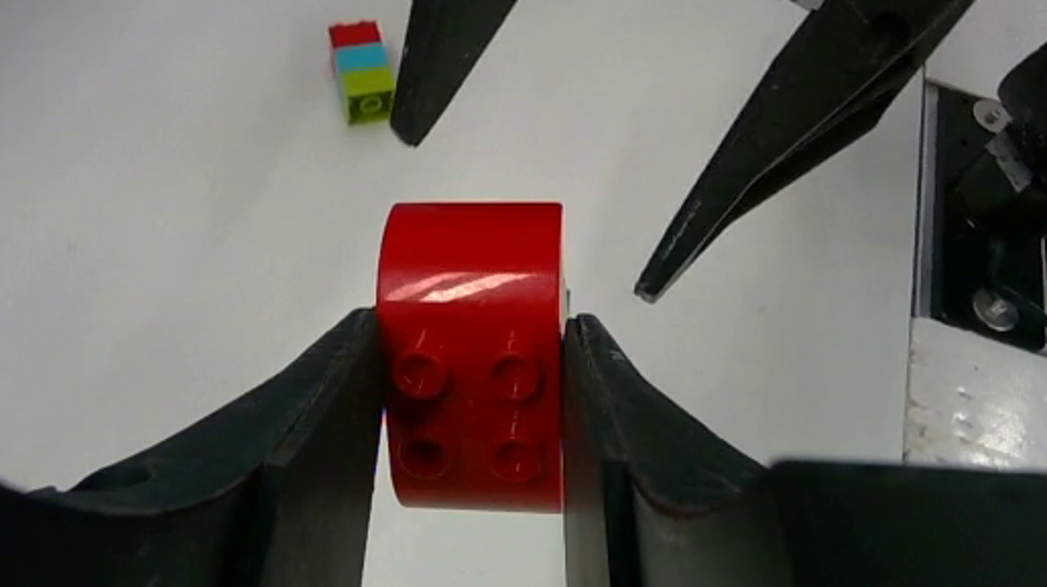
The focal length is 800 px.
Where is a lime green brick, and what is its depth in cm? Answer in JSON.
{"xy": [368, 88], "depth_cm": 48.5}
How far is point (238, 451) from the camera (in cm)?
8.3
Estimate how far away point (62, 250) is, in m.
0.441
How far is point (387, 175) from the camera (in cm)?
49.2
